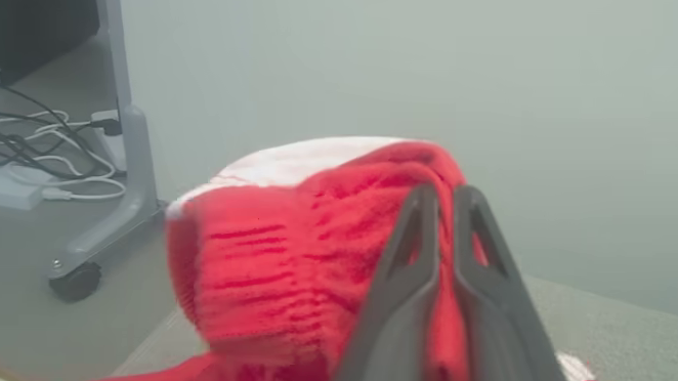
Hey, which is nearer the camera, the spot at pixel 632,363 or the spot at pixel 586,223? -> spot at pixel 632,363
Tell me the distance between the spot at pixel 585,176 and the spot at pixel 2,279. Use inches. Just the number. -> 34.8
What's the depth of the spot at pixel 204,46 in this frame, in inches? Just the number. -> 29.0
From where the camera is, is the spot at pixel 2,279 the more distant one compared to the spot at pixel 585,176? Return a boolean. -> True
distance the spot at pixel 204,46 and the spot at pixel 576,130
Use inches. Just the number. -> 20.1
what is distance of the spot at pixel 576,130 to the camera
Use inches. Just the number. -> 22.2
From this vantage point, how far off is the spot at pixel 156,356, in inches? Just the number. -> 12.0
